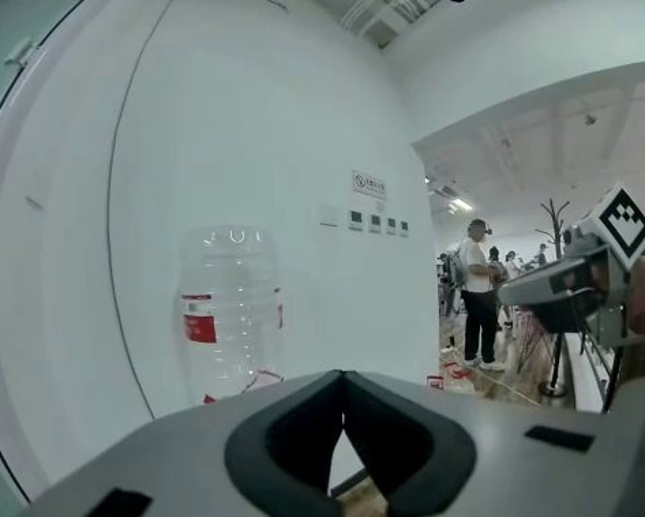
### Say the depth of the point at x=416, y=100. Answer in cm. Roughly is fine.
approximately 137cm

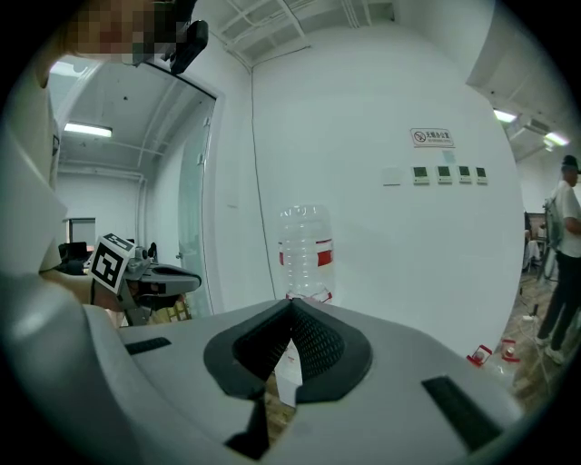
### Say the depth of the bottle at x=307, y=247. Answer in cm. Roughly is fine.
approximately 53cm

